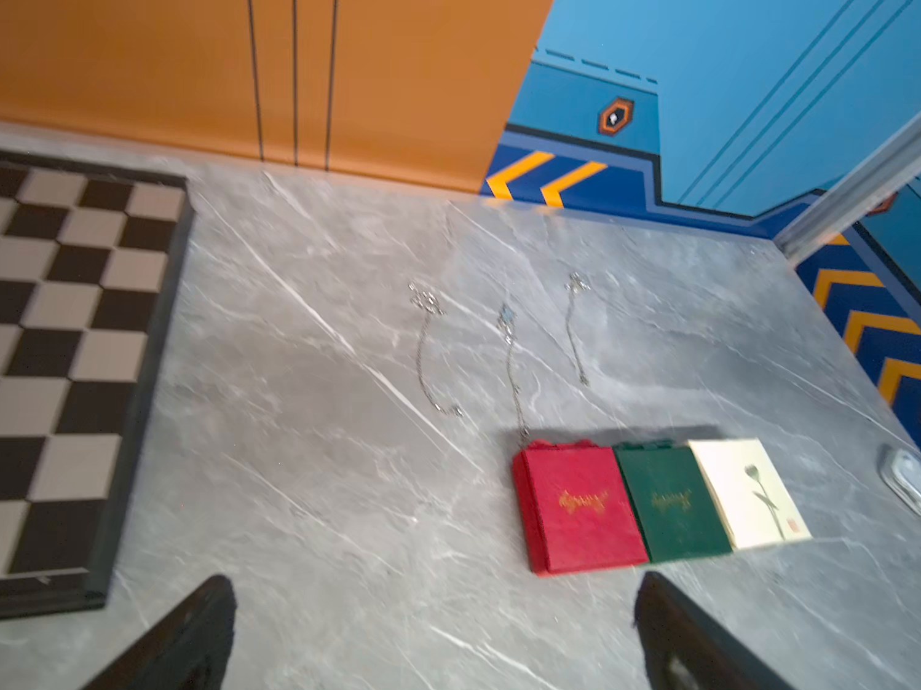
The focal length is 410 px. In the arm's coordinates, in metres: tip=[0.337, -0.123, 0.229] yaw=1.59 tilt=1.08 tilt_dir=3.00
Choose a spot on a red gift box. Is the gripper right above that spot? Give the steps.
Red gift box: pixel (575, 505)
Spot straight below the gripper: (343, 635)
Error right in the picture ≈ 0.162 m
Error up in the picture ≈ 0.079 m
Picture right, in the arm's axes = (cos(yaw), sin(yaw)) = (cos(1.59), sin(1.59)) = (-0.019, 1.000)
Picture up, in the arm's axes = (-sin(yaw), cos(yaw)) = (-1.000, -0.019)
Move = error right × picture right + error up × picture up = 0.162 × (-0.019, 1.000) + 0.079 × (-1.000, -0.019) = (-0.082, 0.160) m
New position = tip + move = (0.337, -0.123) + (-0.082, 0.160) = (0.255, 0.037) m
Distance to move = √((-0.082)² + 0.160²) = 0.180 m
Lined up (within 0.02 m)? 0.180 ≥ 0.02, so no
